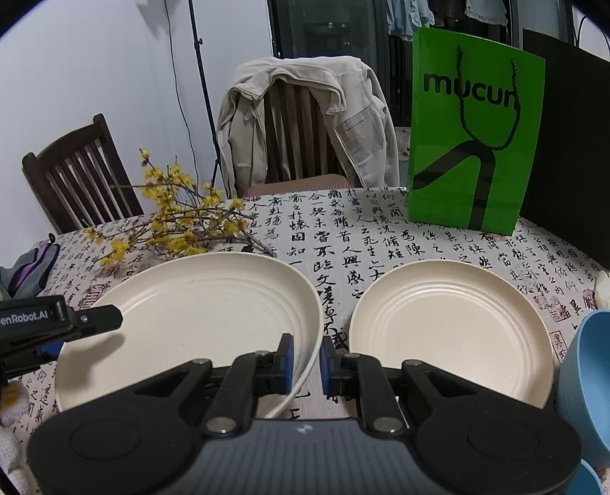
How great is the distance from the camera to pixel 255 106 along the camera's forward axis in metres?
0.85

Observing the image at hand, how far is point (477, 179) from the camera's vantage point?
0.32 m

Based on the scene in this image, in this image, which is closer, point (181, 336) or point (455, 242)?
point (181, 336)

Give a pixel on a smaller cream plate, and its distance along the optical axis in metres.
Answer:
(450, 328), 0.252 metres

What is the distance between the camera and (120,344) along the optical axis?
17.2 cm

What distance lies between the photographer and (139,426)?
0.159ft

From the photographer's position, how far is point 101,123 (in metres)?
0.72

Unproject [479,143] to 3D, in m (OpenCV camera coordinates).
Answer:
(0.219, -0.167, 0.280)

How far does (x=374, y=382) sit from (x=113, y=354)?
0.18 m

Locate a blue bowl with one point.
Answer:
(587, 381)

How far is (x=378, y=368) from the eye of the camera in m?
0.09

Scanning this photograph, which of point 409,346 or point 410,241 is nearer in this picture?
point 409,346

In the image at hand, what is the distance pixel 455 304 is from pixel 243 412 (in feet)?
0.88

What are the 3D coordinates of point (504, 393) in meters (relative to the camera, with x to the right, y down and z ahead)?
(0.178, 0.106, 0.192)

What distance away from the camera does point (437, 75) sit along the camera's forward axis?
0.24m

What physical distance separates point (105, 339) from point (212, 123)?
4.928 ft

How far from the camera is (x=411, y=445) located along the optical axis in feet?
0.16

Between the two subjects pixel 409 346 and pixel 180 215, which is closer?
pixel 409 346

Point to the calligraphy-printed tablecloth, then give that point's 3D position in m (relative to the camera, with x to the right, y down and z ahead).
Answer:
(343, 244), at (0.049, -0.040, 0.363)

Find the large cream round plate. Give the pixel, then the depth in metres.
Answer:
[198, 316], 0.197 metres

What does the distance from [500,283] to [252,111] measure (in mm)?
936
